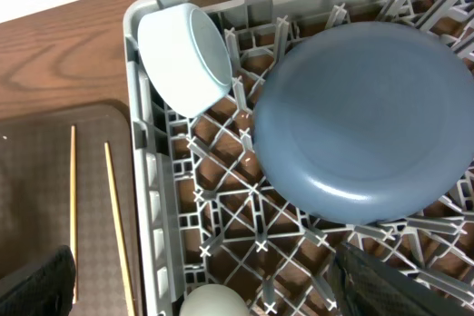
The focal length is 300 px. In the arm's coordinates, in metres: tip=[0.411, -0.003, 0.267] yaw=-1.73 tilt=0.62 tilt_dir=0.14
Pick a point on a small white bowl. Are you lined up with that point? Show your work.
Small white bowl: pixel (181, 44)
Where the gripper would land if lowered straight down: (245, 227)
Error right in the picture ≈ -0.046 m
Error up in the picture ≈ 0.164 m
Picture right, in the arm's axes = (cos(yaw), sin(yaw)) = (cos(-1.73), sin(-1.73)) = (-0.159, -0.987)
Picture up, in the arm's axes = (-sin(yaw), cos(yaw)) = (0.987, -0.159)
Move = error right × picture right + error up × picture up = -0.046 × (-0.159, -0.987) + 0.164 × (0.987, -0.159) = (0.169, 0.019) m
New position = tip + move = (0.411, -0.003) + (0.169, 0.019) = (0.580, 0.016) m
Distance to move = √(0.169² + 0.019²) = 0.170 m
Lined up (within 0.02 m)? 0.170 ≥ 0.02, so no
